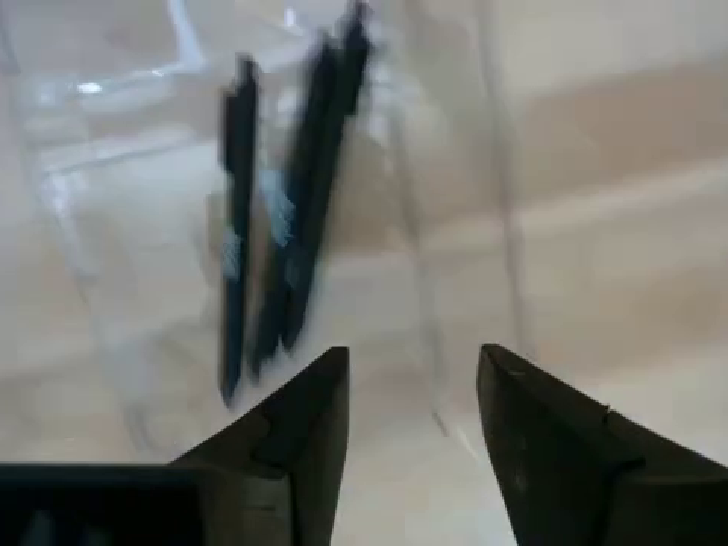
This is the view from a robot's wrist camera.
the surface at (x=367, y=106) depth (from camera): 20.2 cm
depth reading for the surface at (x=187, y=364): 21.7 cm
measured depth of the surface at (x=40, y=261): 20.0 cm
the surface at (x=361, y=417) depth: 23.7 cm
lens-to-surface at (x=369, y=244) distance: 21.6 cm
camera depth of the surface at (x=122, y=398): 21.8 cm
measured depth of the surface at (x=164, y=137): 19.4 cm
